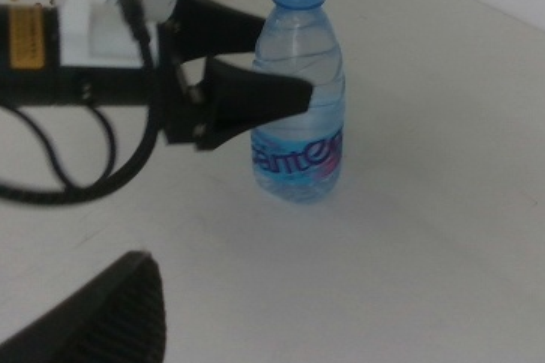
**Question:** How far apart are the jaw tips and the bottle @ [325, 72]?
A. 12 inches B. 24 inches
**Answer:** A

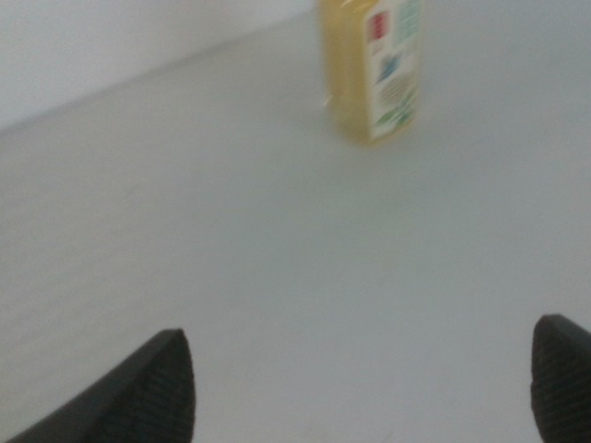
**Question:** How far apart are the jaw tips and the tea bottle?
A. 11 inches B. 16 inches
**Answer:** A

